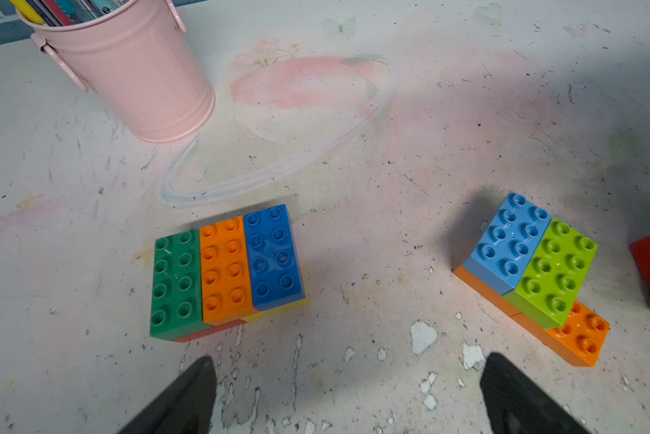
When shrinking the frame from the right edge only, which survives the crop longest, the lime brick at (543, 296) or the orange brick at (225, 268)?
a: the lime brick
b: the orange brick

b

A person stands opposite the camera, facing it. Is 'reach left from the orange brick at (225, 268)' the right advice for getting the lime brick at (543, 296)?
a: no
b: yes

b

